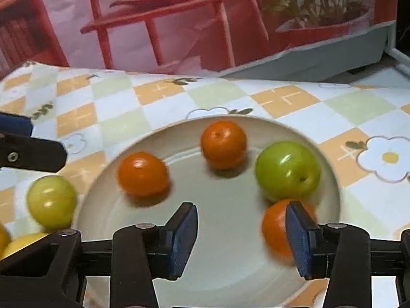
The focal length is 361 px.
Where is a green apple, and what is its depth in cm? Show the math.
Position in the image: (287, 170)
Edges: (254, 170), (322, 173)
Apparent span = √((322 − 254)² + (173 − 170)²) = 68 px
Actual span ≈ 4.7 cm
Distance = focal length × actual span / apparent span = 361 × 4.7 / 68 = 25.0 cm
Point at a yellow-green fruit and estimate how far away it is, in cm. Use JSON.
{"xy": [52, 201], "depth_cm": 26.1}
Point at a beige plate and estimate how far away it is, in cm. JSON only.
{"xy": [229, 275], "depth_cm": 22.3}
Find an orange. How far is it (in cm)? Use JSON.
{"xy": [275, 227], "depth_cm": 21.9}
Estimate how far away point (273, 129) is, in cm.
30.2
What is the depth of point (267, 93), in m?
0.397
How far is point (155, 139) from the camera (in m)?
0.318
